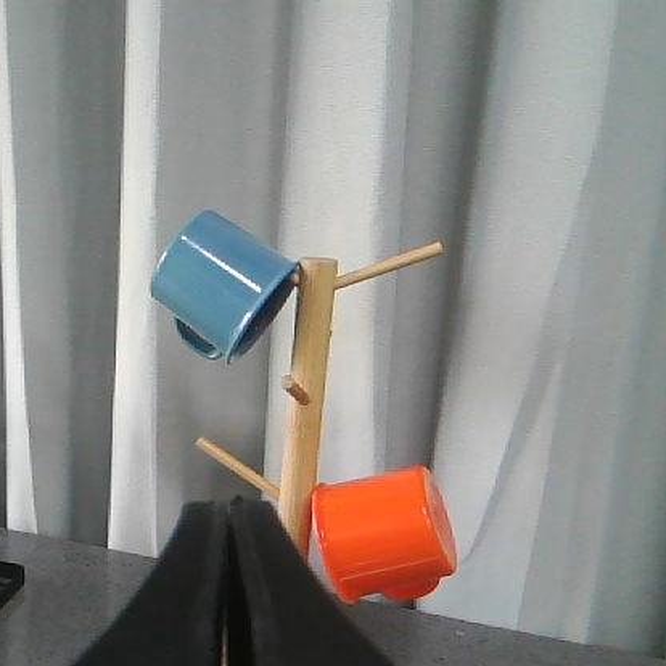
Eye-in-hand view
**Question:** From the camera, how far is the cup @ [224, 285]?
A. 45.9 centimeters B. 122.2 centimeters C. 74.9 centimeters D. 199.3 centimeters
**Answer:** A

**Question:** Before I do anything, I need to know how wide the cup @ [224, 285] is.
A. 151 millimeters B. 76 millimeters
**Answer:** B

